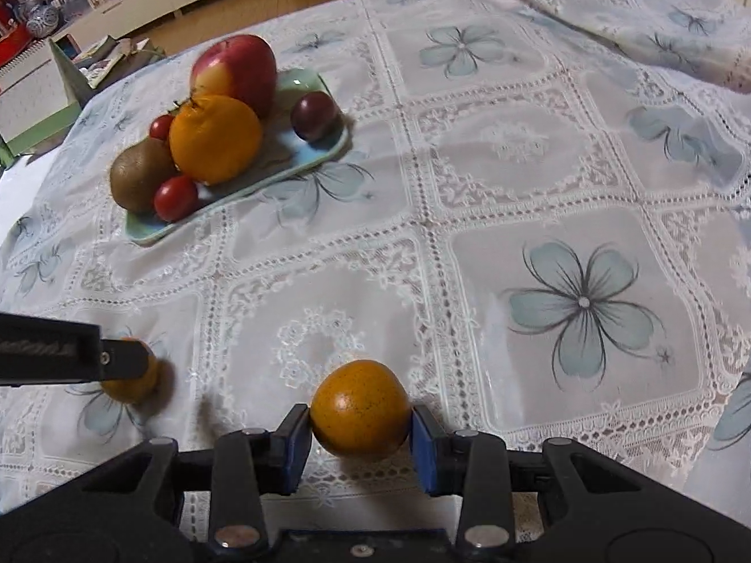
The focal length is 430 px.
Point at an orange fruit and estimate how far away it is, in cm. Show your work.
Location: (361, 405)
Edges: (355, 457), (366, 360)
Span in the image = sqrt((366 - 355)**2 + (457 - 360)**2) = 98 px
Physical span ~ 3.3 cm
Distance from the camera = focal length * physical span / span in the image = 430 * 3.3 / 98 = 14.5 cm
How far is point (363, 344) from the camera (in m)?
0.208
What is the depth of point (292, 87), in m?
0.348
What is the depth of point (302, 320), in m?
0.222
